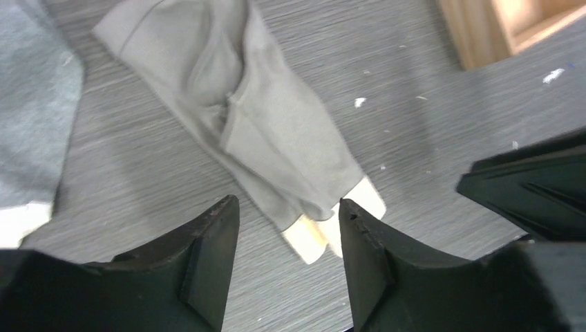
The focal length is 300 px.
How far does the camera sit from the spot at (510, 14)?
296 mm.

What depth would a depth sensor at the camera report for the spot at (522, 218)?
171 mm.

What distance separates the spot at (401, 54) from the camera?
271 mm.

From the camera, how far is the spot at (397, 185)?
275 mm.

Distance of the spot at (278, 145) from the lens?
233 mm.

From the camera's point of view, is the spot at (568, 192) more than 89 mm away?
Yes.

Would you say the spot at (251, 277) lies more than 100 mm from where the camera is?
Yes.

